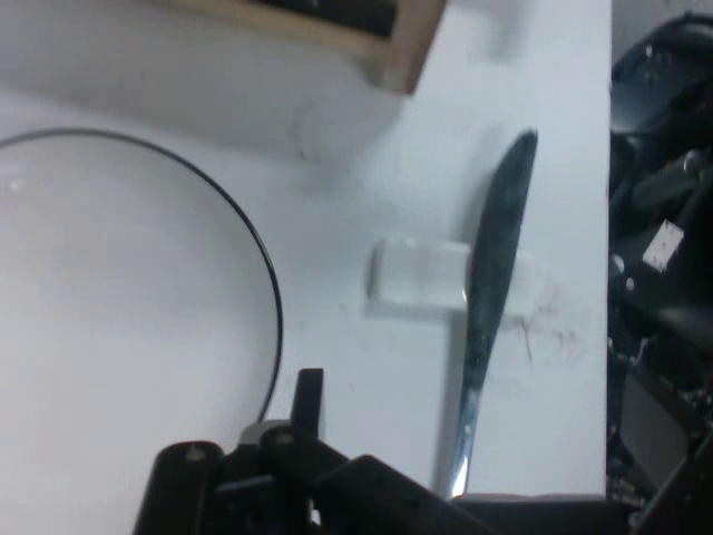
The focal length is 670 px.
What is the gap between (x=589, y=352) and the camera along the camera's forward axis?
31.4 centimetres

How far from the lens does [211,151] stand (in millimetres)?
319

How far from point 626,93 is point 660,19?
107 millimetres

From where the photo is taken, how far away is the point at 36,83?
31.9cm

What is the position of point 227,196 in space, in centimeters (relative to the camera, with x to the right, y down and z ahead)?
(-5.6, -3.0, 29.1)

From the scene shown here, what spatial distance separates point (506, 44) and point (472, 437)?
0.627 feet

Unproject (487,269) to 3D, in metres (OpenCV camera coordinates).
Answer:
(0.057, 0.001, 0.296)

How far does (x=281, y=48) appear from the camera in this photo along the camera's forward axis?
12.96 inches

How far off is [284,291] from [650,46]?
23.02 inches

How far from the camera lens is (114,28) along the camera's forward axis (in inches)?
12.82

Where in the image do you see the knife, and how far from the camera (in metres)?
(490, 290), 0.295 metres

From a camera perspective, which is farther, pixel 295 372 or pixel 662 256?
pixel 662 256

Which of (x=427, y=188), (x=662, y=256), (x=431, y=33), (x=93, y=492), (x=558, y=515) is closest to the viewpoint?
(x=558, y=515)

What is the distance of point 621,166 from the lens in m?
0.708

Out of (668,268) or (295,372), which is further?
(668,268)

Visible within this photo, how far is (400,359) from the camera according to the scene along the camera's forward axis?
0.309 meters

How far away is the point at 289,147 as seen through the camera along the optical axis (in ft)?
1.055

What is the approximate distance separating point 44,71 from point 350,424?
0.716ft
